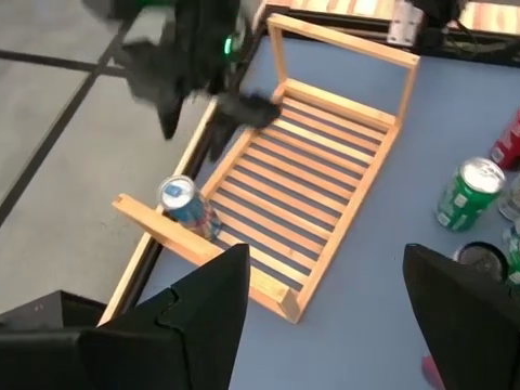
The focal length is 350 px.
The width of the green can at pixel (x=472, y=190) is 5.7 centimetres.
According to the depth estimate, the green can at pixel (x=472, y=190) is 45.9 centimetres from the camera.
